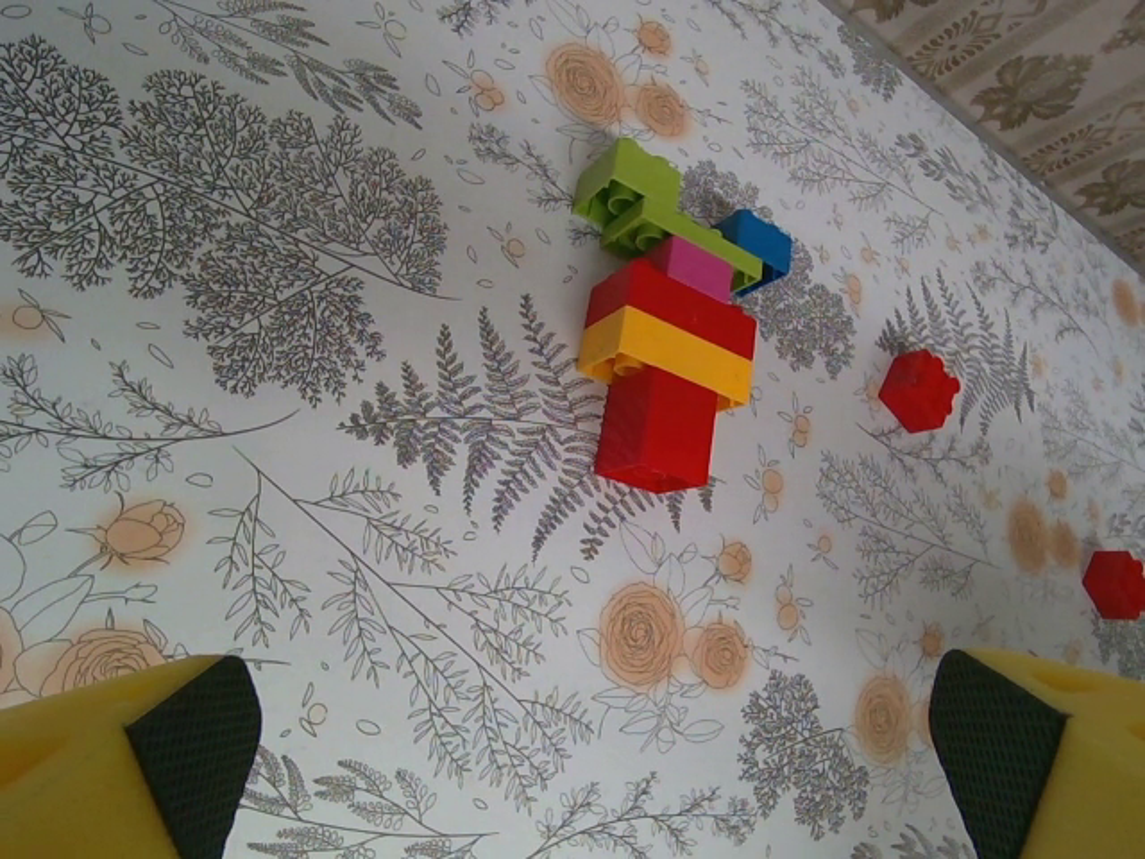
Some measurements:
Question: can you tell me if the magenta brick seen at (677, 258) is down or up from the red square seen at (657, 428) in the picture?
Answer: up

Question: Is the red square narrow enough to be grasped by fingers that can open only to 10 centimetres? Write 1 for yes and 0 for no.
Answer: 1

